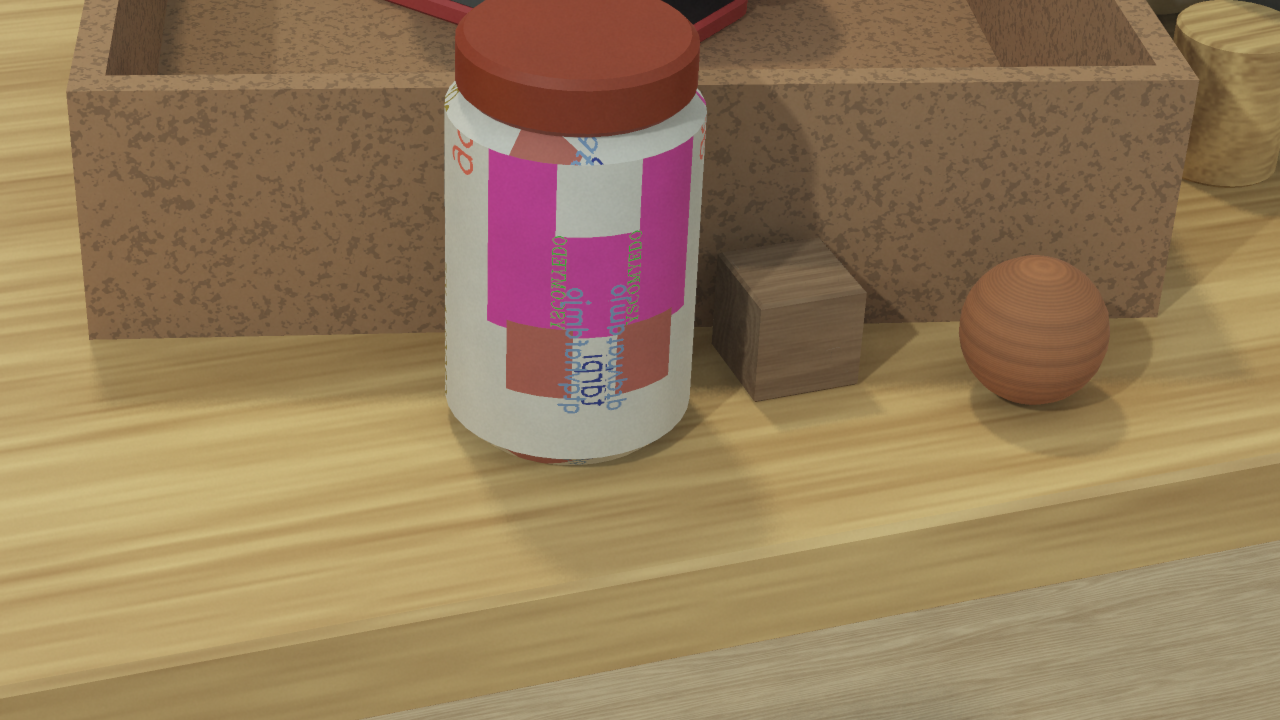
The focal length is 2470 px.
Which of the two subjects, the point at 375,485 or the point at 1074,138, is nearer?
the point at 375,485

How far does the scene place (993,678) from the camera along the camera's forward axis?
1.974 meters

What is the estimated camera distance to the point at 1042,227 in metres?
0.686

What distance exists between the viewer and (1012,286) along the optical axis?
0.644 m

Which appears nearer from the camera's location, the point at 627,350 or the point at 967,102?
the point at 627,350

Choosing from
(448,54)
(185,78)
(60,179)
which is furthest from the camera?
(448,54)

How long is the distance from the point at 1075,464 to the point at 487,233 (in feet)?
0.547

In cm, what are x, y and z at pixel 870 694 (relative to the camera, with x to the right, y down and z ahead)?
(18.2, 26.4, 195.1)

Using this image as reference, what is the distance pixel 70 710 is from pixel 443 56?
330 mm

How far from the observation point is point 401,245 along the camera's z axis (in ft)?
2.189

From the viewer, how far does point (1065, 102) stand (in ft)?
2.182

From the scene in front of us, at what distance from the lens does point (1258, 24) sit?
764 millimetres

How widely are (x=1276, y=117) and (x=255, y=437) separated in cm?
33.7

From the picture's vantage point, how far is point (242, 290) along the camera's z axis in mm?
670

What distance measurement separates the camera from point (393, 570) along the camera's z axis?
59.1cm

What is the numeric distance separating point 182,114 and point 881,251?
7.63 inches

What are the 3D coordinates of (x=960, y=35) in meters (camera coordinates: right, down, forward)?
(0.111, -0.113, 0.856)
